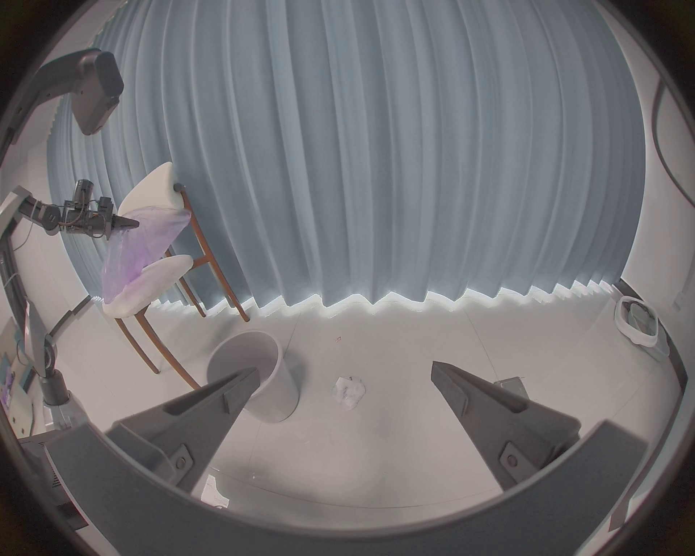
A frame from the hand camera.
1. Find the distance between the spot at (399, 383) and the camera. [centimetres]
55.9
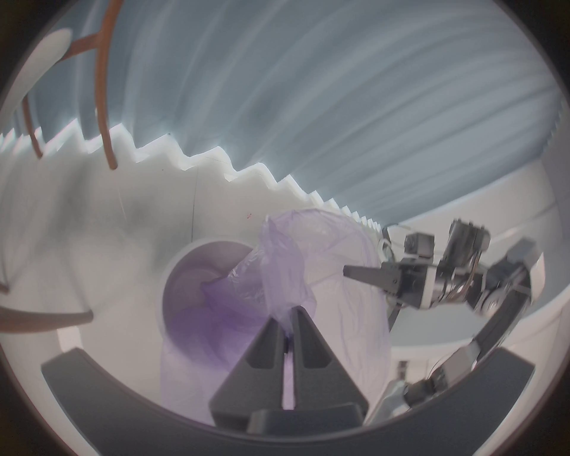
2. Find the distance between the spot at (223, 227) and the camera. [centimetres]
50.5
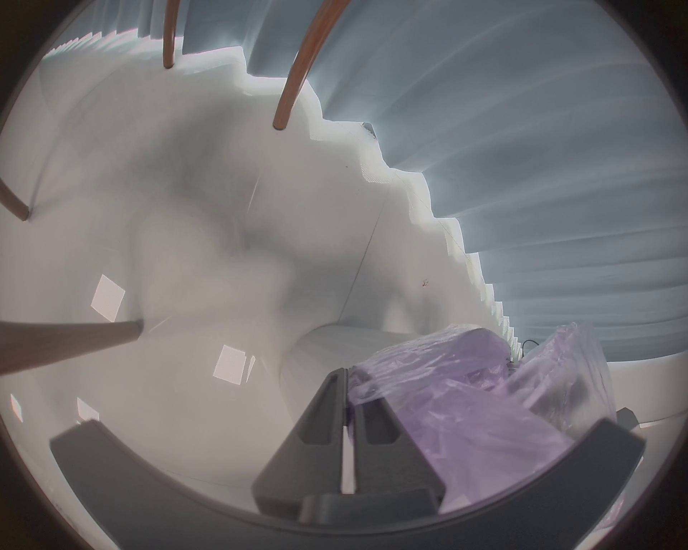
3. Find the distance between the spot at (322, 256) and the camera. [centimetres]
32.6
